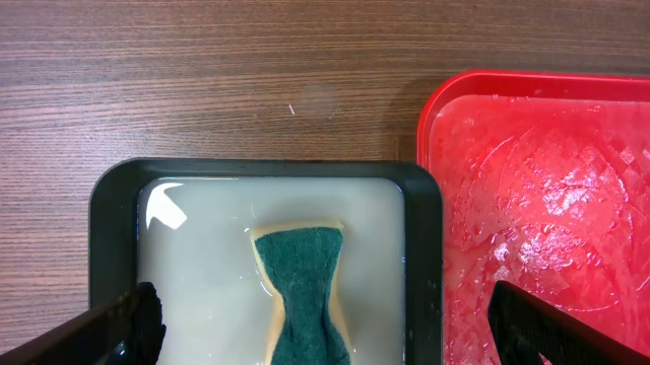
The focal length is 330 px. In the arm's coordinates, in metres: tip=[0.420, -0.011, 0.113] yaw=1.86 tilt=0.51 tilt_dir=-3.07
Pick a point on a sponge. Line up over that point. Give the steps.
Sponge: pixel (297, 246)
Going straight down, the gripper lands at: (304, 249)
Gap right in the image ≈ -0.005 m
Gap up in the image ≈ 0.002 m
Image right, in the arm's axes = (cos(yaw), sin(yaw)) = (cos(1.86), sin(1.86)) = (-0.285, 0.958)
Image up, in the arm's axes = (-sin(yaw), cos(yaw)) = (-0.958, -0.285)
Move = gap right × image right + gap up × image up = -0.005 × (-0.285, 0.958) + 0.002 × (-0.958, -0.285) = (0.000, -0.005) m
New position = tip + move = (0.420, -0.011) + (0.000, -0.005) = (0.420, -0.016) m
Distance to move = √(0.000² + (-0.005)²) = 0.005 m
Already lined up (within 0.02 m)? 0.005 < 0.02, so yes
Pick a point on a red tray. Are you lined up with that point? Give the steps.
Red tray: pixel (533, 137)
Going straight down, the gripper lands at: (304, 249)
Gap right in the image ≈ 0.167 m
Gap up in the image ≈ 0.074 m
Image right, in the arm's axes = (cos(yaw), sin(yaw)) = (cos(1.86), sin(1.86)) = (-0.285, 0.958)
Image up, in the arm's axes = (-sin(yaw), cos(yaw)) = (-0.958, -0.285)
Move = gap right × image right + gap up × image up = 0.167 × (-0.285, 0.958) + 0.074 × (-0.958, -0.285) = (-0.118, 0.139) m
New position = tip + move = (0.420, -0.011) + (-0.118, 0.139) = (0.302, 0.128) m
Distance to move = √((-0.118)² + 0.139²) = 0.182 m
Lined up (within 0.02 m)? 0.182 ≥ 0.02, so no
